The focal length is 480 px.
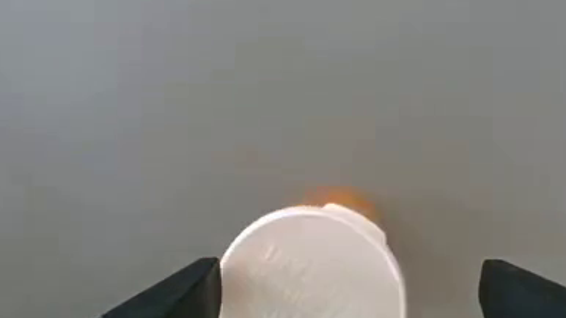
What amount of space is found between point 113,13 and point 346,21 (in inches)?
3.26

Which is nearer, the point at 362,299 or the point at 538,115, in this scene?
the point at 362,299

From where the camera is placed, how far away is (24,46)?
182mm

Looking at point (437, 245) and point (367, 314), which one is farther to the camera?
point (437, 245)

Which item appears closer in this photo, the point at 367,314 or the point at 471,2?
the point at 367,314

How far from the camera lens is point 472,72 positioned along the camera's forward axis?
6.26 inches

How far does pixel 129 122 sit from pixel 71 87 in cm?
2.5

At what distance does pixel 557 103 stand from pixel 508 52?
0.024 meters

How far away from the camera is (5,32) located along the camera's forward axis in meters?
0.183

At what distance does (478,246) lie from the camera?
0.163m

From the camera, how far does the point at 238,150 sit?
0.173 metres

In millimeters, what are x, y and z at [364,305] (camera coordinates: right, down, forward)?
(18, 33, 102)

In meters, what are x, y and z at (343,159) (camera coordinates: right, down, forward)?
(0.022, 0.000, 0.168)

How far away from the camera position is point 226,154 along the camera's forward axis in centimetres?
17.4

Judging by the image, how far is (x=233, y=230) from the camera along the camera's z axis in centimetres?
17.6

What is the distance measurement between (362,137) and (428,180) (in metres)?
0.028

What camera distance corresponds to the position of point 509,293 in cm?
8.8

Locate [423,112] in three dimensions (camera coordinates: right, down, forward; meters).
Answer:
(0.048, -0.016, 0.162)

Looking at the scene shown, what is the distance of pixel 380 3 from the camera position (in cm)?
16.2

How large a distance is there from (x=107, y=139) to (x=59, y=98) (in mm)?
23
